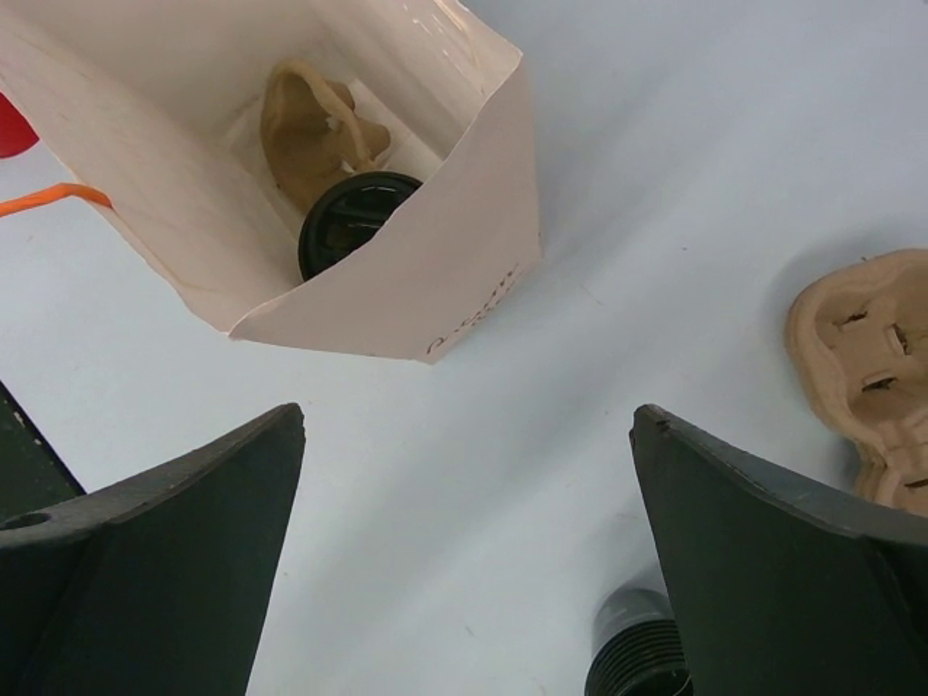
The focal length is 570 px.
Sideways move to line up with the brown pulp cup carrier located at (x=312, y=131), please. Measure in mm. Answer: 115 mm left
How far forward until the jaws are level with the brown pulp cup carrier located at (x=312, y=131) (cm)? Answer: about 30.7 cm
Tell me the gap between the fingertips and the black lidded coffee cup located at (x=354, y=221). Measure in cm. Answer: about 19.2 cm
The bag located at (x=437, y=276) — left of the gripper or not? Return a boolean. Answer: true
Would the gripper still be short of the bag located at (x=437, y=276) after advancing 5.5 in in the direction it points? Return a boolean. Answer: false
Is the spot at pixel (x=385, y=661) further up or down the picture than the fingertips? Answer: down
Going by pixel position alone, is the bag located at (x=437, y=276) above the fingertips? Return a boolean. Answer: true
